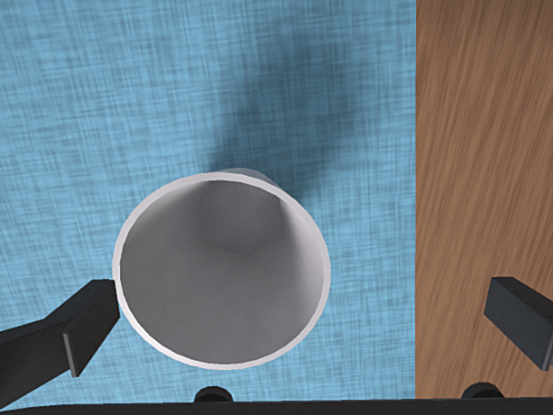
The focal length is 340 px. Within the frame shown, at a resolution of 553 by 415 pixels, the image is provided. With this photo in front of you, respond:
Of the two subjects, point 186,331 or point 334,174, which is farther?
point 334,174

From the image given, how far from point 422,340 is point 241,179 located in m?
0.23

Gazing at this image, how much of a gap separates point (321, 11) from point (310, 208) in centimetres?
12.5

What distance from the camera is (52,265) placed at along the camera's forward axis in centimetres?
24.5

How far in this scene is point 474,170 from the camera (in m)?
0.23

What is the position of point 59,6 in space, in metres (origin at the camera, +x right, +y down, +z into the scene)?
(-0.129, -0.119, 0.201)

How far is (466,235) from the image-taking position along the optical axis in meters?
0.25

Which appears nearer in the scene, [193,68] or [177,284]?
[177,284]

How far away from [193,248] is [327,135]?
11.5 centimetres

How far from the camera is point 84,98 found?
215 mm

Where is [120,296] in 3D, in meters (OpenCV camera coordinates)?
(-0.066, 0.038, 0.142)

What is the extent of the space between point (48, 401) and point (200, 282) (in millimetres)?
199

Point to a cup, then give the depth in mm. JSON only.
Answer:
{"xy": [222, 270], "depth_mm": 219}

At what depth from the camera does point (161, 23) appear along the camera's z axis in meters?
0.20

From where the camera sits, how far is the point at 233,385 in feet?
0.91

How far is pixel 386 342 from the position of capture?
0.888 ft

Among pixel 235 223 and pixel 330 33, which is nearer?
pixel 330 33

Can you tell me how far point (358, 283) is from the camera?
0.839 feet
